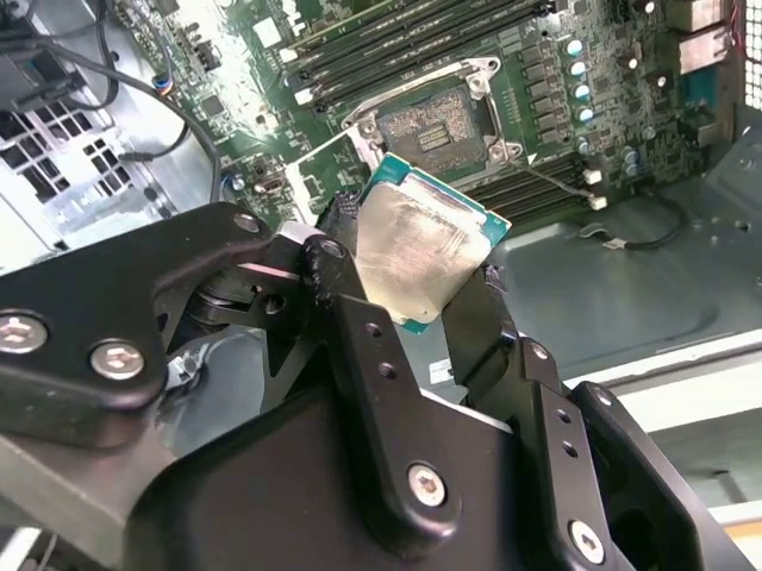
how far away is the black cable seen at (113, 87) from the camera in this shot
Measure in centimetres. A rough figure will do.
28
